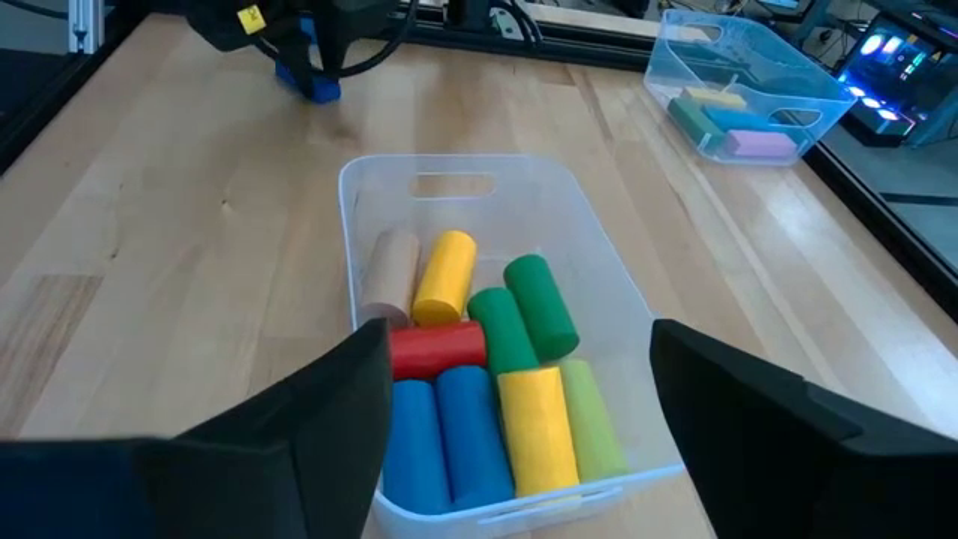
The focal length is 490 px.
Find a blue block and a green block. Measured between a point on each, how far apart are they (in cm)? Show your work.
Blue block: at (476, 458), depth ~ 21.8 cm
Green block: at (600, 458), depth ~ 22.8 cm
Offset in the image plane ~ 5.9 cm
Depth offset = 22.8 - 21.8 = 1.0 cm
Total distance = sqrt(offset in the image plane**2 + depth offset**2) = sqrt(5.9**2 + 1.0**2) = 6.0 cm
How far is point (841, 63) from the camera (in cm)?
282.9
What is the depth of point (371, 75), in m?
0.501
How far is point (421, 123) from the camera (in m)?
0.455
